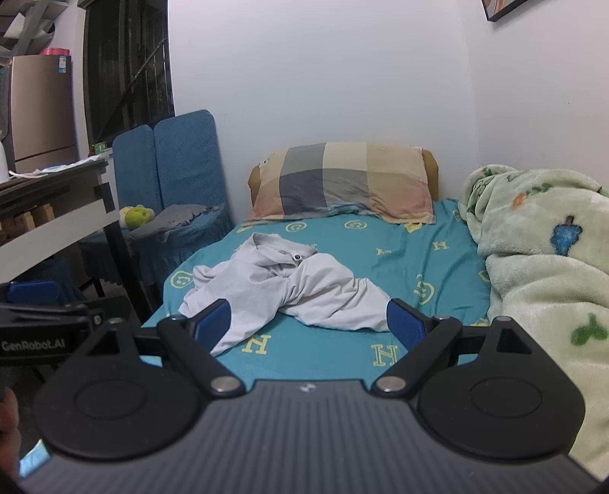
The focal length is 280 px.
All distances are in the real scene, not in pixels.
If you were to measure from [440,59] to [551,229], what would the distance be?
1182 mm

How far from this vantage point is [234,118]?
1.315 metres

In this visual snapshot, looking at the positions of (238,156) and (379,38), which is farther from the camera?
(238,156)

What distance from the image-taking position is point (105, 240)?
1062 mm

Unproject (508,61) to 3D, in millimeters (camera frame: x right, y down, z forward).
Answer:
(766, -675, 724)

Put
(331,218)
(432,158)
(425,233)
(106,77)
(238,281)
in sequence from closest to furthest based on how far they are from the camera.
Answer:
(238,281)
(425,233)
(331,218)
(432,158)
(106,77)

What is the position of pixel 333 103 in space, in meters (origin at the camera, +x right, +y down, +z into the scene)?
(0.117, -0.622, 1.220)

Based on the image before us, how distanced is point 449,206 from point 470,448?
105.5cm

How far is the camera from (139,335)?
0.080 meters

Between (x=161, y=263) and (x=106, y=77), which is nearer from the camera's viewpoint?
(x=161, y=263)

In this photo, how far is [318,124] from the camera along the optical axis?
49.74 inches

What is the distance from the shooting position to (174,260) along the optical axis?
3.683ft

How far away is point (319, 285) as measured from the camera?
19.65 inches

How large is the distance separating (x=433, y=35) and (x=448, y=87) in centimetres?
28.1

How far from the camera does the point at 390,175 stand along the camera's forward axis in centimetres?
103.7

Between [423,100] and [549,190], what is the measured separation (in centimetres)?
99.0

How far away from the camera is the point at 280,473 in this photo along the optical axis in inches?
1.31

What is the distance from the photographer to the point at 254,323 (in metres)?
0.452

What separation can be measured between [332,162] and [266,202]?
12.10 inches

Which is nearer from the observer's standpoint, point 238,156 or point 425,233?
point 425,233

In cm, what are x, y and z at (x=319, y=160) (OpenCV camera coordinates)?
(4.3, -30.8, 111.6)

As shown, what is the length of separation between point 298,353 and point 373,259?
0.353 meters

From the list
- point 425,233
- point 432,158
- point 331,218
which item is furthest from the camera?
point 432,158
